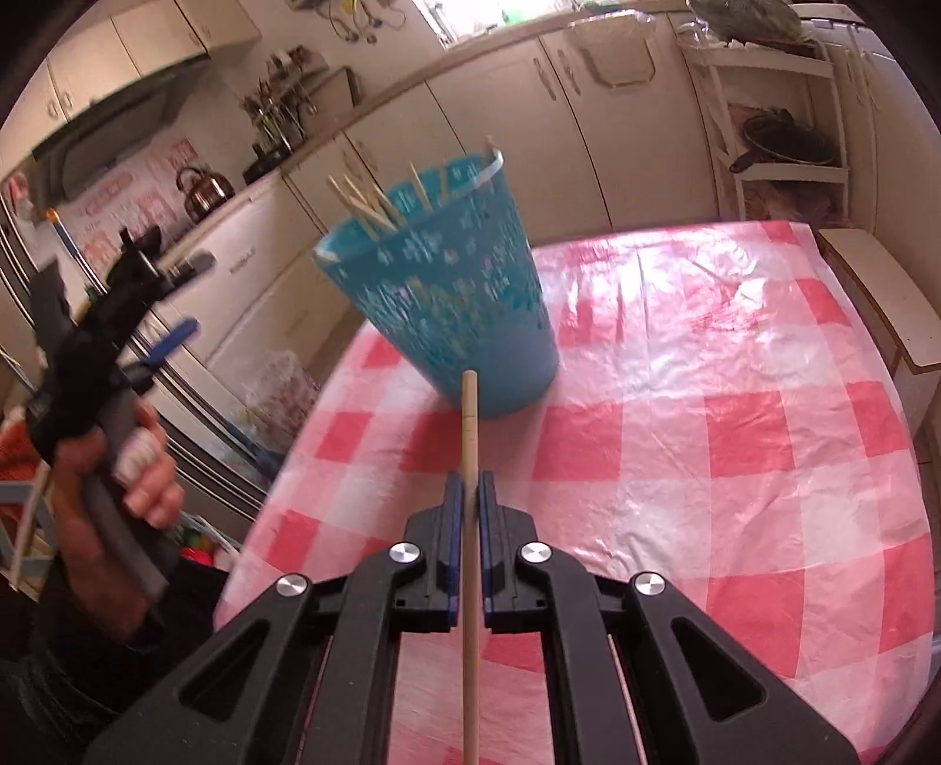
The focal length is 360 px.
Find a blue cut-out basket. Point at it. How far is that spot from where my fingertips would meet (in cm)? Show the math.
Where the fingertips would meet: at (473, 494), depth ≈ 12.9 cm
Blue cut-out basket: at (447, 306), depth ≈ 18.7 cm
Ahead = object depth - fingertip depth = 18.7 - 12.9 = 5.8 cm
Right of the fingertips ≈ -1.3 cm
Down from the fingertips ≈ -8.3 cm
Straight-line distance = √(ahead² + right² + down²) = √(5.8² + (-1.3)² + (-8.3)²) = 10.2 cm
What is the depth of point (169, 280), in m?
0.16
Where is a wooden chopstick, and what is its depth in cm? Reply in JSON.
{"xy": [469, 423], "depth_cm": 15.0}
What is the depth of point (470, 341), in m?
0.21
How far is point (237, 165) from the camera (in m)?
1.38
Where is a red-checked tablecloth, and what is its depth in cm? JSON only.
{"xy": [736, 412], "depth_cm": 17.9}
